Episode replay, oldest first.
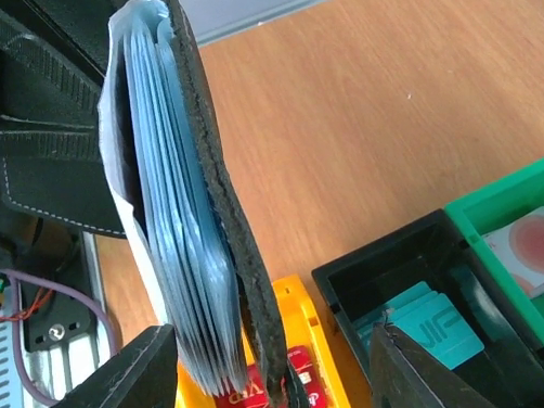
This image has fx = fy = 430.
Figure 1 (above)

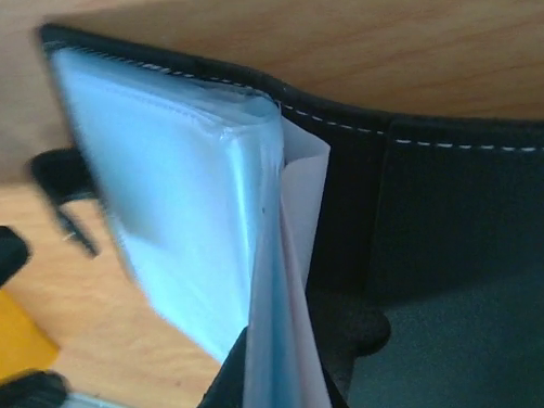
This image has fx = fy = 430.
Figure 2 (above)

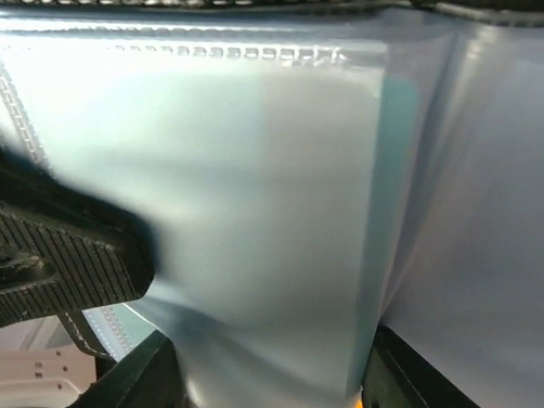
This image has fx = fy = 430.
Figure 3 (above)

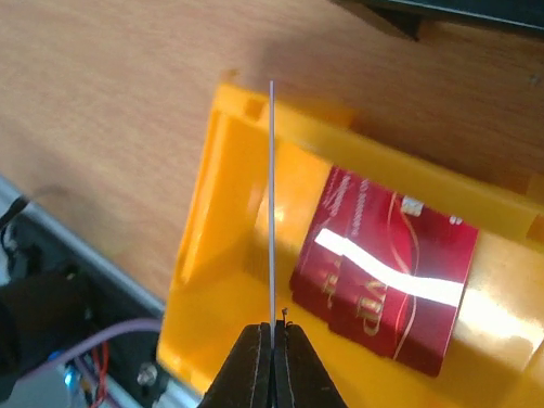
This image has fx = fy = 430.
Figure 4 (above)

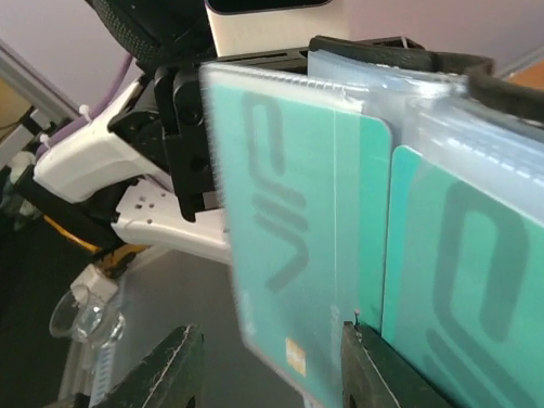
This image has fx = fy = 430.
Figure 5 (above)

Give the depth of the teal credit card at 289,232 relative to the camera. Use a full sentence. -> Looking through the camera, the teal credit card at 289,232 is about 4.1 inches away.
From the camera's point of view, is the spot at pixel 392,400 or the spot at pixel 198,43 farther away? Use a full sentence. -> Looking at the spot at pixel 198,43 and the spot at pixel 392,400, the one further back is the spot at pixel 198,43.
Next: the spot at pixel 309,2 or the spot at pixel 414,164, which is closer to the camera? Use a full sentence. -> Looking at the spot at pixel 309,2 and the spot at pixel 414,164, what sits nearer the lens is the spot at pixel 414,164.
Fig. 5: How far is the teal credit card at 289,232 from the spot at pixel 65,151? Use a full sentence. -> The distance of the teal credit card at 289,232 from the spot at pixel 65,151 is about 12.5 inches.
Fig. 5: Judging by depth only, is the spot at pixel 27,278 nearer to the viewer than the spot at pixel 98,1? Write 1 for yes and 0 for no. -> 0
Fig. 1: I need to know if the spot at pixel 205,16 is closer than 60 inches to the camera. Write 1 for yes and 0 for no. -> 1
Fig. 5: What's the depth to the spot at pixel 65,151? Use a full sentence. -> The z-distance from the camera to the spot at pixel 65,151 is 14.1 inches.
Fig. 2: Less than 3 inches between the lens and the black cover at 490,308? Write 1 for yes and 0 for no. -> 0
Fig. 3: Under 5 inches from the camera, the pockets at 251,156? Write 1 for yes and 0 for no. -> 1
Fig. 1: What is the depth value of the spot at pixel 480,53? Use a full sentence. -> The spot at pixel 480,53 appears at a camera distance of 20.0 inches.
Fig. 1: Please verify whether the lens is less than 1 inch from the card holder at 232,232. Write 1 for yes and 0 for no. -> 0
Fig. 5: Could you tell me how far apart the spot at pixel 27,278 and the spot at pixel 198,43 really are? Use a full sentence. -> The spot at pixel 27,278 and the spot at pixel 198,43 are 131.7 inches apart.
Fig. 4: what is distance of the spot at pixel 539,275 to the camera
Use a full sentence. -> From the lens, the spot at pixel 539,275 is about 6.6 inches away.
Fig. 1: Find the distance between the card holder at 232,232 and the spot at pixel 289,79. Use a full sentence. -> The real-world distance between the card holder at 232,232 and the spot at pixel 289,79 is approximately 18.8 inches.
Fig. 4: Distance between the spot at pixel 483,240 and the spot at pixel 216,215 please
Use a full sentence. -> The straight-line distance between the spot at pixel 483,240 and the spot at pixel 216,215 is 4.7 inches.
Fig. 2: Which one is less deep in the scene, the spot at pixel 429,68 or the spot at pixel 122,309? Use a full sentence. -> In the depth comparison of the spot at pixel 429,68 and the spot at pixel 122,309, the closer one is the spot at pixel 429,68.
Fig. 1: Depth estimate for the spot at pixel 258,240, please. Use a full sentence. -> The spot at pixel 258,240 is at a depth of 17.4 inches.
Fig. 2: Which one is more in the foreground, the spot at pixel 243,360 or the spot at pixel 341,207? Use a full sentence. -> Looking at the spot at pixel 243,360 and the spot at pixel 341,207, what sits nearer the lens is the spot at pixel 243,360.
